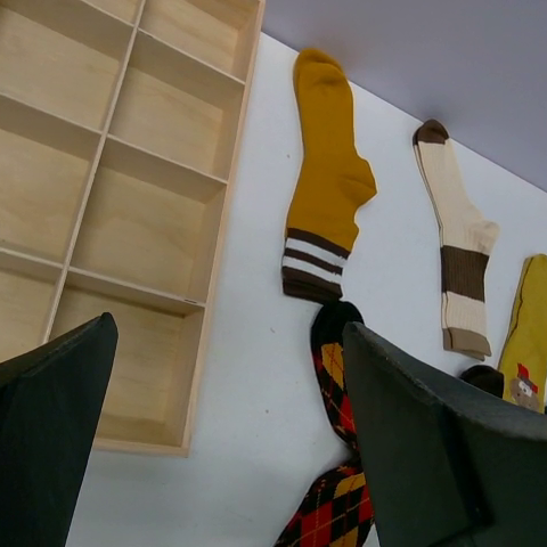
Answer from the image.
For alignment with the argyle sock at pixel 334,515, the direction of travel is right.
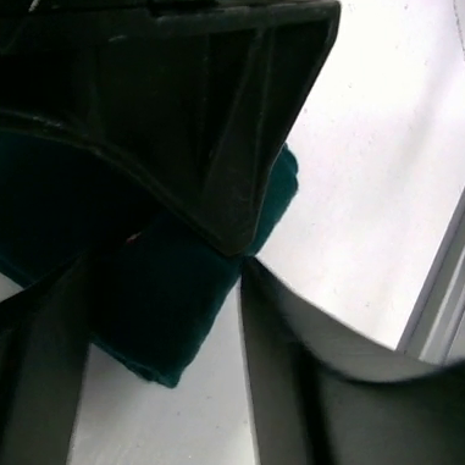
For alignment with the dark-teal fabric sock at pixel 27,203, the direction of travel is left.
